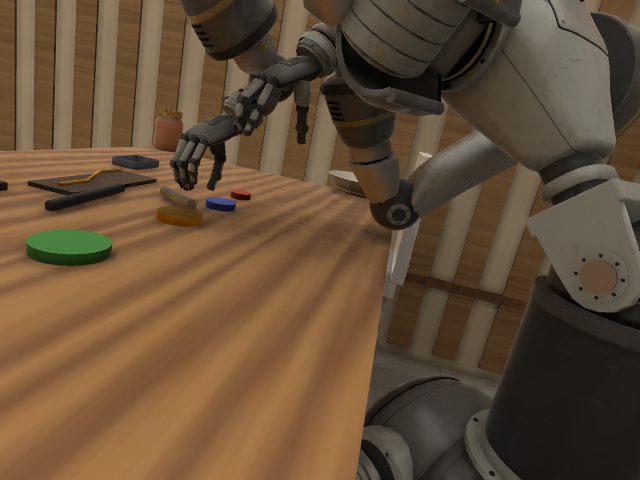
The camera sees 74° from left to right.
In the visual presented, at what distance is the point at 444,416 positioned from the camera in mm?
570

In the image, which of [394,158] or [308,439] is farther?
[394,158]

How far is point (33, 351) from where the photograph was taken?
0.276 meters

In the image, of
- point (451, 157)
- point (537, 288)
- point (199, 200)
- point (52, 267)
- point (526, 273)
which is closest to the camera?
point (52, 267)

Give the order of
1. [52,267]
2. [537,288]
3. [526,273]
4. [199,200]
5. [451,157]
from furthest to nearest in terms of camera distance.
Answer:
[526,273]
[199,200]
[451,157]
[537,288]
[52,267]

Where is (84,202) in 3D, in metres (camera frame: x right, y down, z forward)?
(-0.339, -0.054, 0.609)

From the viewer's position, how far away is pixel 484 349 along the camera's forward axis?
1785 mm

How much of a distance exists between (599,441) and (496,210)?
1348mm

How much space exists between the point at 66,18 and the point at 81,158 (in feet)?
4.317

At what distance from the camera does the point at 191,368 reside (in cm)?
29.1

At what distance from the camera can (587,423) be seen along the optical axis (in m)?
0.405

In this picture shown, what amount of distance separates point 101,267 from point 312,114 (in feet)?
4.595

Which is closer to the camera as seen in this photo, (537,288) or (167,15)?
(537,288)

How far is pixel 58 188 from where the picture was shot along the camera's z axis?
0.629m

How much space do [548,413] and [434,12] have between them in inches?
15.94

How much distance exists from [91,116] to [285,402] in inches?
79.04

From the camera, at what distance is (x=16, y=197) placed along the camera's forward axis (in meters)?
0.574

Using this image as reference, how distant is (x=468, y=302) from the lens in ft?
5.747

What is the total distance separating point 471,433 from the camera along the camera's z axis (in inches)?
20.74

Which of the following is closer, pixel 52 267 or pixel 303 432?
pixel 303 432

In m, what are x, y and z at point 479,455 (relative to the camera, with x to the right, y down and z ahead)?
(0.185, 0.250, 0.491)

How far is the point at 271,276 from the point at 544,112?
1.127ft

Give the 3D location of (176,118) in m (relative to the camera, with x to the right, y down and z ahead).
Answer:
(-0.429, -0.363, 1.266)
